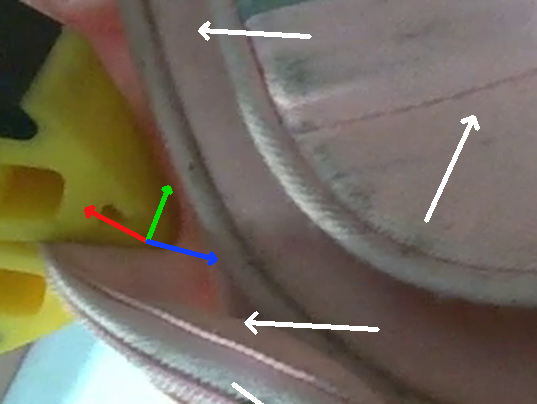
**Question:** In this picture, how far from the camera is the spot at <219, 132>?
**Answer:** ~13.3 cm

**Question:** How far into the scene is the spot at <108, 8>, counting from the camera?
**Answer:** ~15.8 cm

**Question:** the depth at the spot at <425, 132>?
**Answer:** ~11.1 cm

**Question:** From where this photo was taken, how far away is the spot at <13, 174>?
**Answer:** ~13.2 cm

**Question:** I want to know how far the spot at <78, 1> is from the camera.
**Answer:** ~16.3 cm

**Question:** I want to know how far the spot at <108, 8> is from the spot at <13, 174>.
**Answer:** ~4.2 cm

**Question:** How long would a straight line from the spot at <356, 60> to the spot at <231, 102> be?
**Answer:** ~2.4 cm

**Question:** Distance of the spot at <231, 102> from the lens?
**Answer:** ~13.0 cm

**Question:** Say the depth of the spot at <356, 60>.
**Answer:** ~11.5 cm

